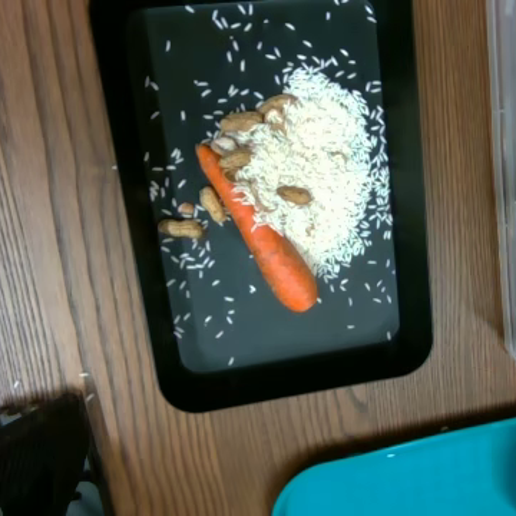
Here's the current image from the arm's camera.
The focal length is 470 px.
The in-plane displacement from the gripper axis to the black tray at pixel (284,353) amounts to 0.02 m left and 0.14 m down.
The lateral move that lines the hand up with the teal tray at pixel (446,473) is 0.12 m right.
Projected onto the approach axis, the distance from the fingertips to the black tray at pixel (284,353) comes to 0.21 m.
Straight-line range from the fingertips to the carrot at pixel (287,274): 0.22 m.
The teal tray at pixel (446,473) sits 0.39 m from the camera.
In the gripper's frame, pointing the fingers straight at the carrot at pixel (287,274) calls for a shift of 0.01 m left and 0.07 m down.
